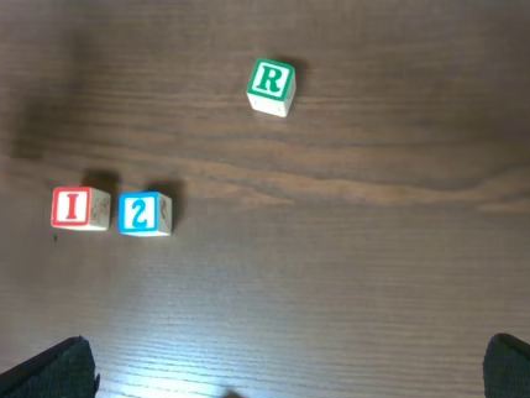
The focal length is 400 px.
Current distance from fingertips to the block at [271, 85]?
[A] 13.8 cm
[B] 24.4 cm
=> [B]
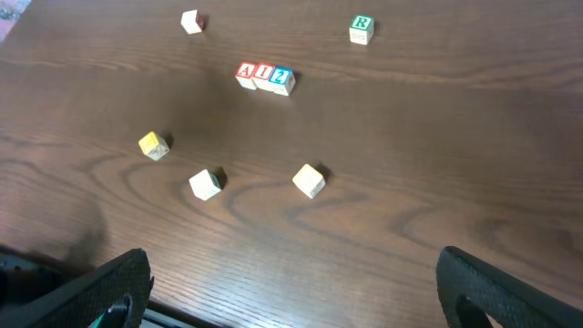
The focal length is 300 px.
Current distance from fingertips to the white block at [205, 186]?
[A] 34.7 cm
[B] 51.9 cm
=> [A]
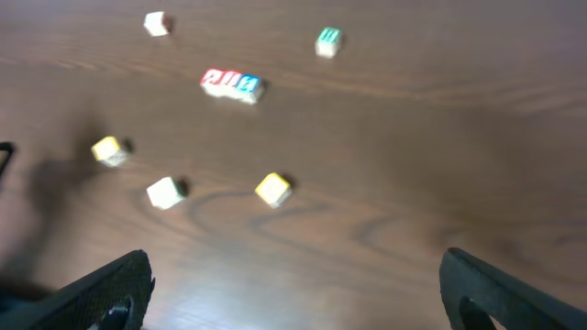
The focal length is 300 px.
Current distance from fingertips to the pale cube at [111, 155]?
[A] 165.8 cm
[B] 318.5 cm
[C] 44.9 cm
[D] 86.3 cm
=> [C]
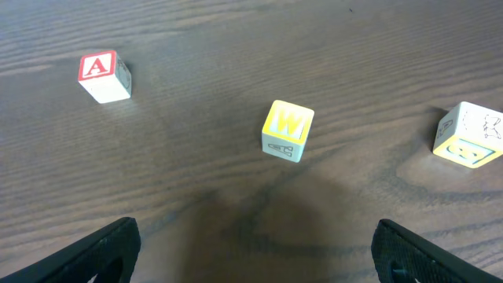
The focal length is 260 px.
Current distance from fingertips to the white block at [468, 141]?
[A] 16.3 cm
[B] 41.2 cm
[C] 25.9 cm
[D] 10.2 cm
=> [A]
